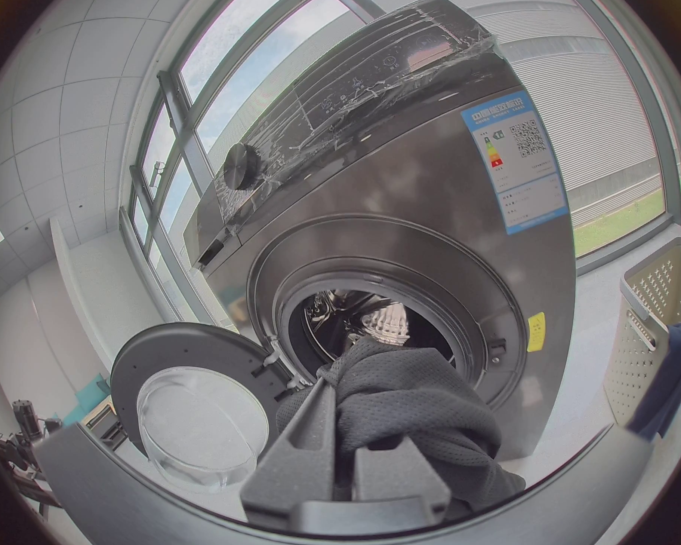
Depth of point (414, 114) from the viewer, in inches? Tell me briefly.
Point (414, 114) sits about 4.9in away.

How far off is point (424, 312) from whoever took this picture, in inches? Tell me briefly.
It's roughly 8.1in from the lens.

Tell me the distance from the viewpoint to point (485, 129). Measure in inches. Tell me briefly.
Maybe 4.3in.

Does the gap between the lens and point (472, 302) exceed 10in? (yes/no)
No.

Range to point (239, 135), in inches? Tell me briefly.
40.2in from the camera.

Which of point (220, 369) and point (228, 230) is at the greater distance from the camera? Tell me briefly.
Point (220, 369) sits farther back.

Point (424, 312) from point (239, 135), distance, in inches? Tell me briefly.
Roughly 57.6in in a straight line.

